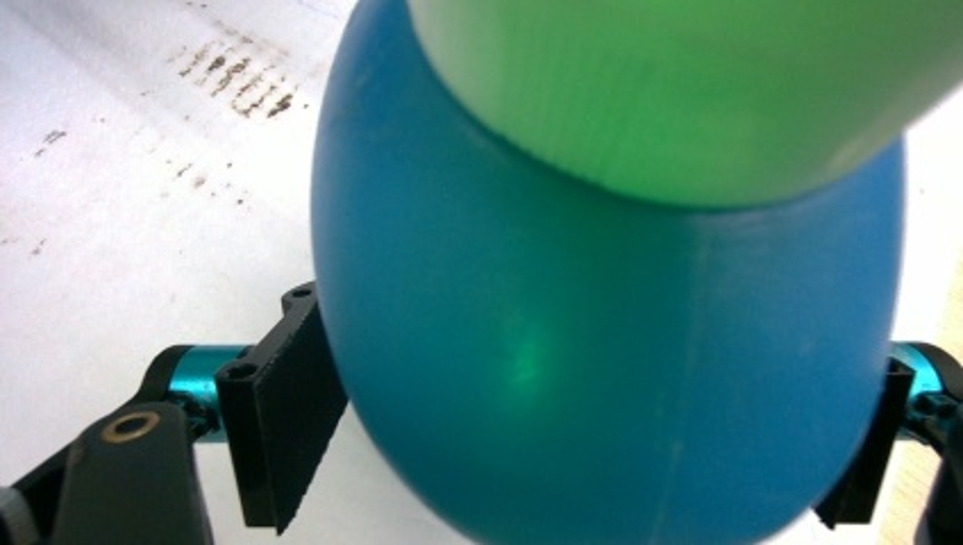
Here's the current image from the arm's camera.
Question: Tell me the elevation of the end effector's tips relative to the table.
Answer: The tips are 3.7 inches up.

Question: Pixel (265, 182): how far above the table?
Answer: It's 0.0 inches up.

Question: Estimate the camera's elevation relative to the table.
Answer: The camera is at 7.8 inches.

